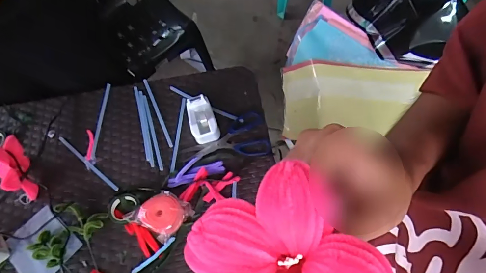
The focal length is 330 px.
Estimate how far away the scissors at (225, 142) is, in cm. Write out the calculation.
Opposite edges: (182, 151), (270, 148)
Physical span across the line of sight ≈ 18.7 cm
Span in pixels = sqrt((270 - 182)^2 + (151 - 148)^2) = 88 px
Depth = focal length * physical span / span in pixels = 330 * 18.7 / 88 = 70.1 cm
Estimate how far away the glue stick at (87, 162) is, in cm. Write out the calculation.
Opposite edges: (58, 138), (117, 190)
Physical span across the line of sight ≈ 16.6 cm
Span in pixels = sqrt((117 - 58)^2 + (190 - 138)^2) = 79 px
Depth = focal length * physical span / span in pixels = 330 * 16.6 / 79 = 69.3 cm
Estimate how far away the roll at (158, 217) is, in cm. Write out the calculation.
Opposite edges: (122, 219), (194, 211)
Physical span across the line of sight ≈ 13.4 cm
Span in pixels = sqrt((194 - 122)^2 + (219 - 211)^2) = 72 px
Depth = focal length * physical span / span in pixels = 330 * 13.4 / 72 = 61.4 cm
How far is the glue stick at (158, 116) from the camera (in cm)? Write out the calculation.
Opposite edges: (144, 79), (172, 147)
Physical span across the line of sight ≈ 16.5 cm
Span in pixels = sqrt((172 - 144)^2 + (147 - 79)^2) = 74 px
Depth = focal length * physical span / span in pixels = 330 * 16.5 / 74 = 73.6 cm
